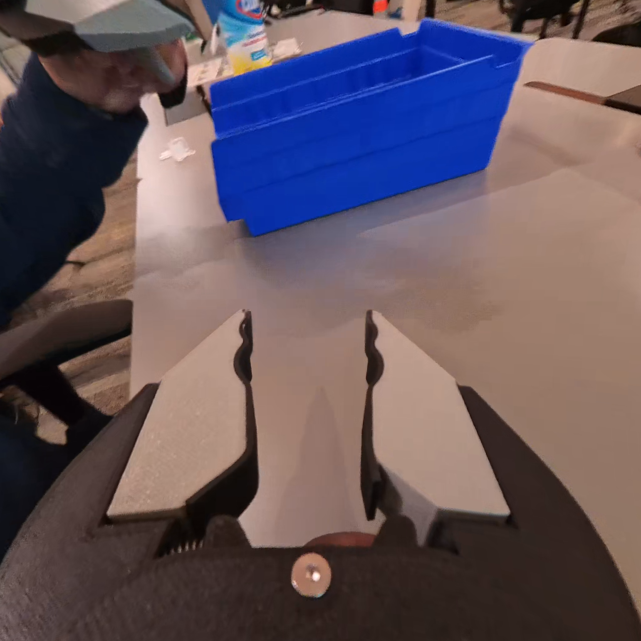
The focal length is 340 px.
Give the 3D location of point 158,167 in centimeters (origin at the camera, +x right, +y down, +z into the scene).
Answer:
(-27.6, -25.5, 58.3)

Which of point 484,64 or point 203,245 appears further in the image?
point 203,245

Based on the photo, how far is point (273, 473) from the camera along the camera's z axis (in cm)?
19.0

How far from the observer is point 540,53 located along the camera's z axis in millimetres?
600

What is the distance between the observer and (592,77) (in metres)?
0.494

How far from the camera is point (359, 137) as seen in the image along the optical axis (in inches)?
12.47

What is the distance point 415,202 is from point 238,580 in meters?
0.369

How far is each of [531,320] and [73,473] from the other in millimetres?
260

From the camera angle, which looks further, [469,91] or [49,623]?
[469,91]

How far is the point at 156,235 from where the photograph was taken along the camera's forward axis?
417 mm

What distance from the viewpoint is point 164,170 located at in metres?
0.567

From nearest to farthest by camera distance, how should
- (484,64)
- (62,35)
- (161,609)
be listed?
1. (161,609)
2. (62,35)
3. (484,64)

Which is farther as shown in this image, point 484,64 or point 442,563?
point 484,64

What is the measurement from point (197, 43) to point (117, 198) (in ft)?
4.899

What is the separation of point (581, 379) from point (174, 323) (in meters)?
0.301

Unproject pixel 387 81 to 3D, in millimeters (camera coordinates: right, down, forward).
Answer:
(87, -313, 475)

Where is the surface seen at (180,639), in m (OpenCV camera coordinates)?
(-0.018, 0.041, 0.040)

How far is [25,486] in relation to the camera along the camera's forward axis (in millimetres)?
267

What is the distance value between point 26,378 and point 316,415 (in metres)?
0.413

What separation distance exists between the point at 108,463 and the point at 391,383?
7.0 cm

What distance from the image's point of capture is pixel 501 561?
0.053m

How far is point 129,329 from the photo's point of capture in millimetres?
421

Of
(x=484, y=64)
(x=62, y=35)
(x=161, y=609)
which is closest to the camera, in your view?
(x=161, y=609)
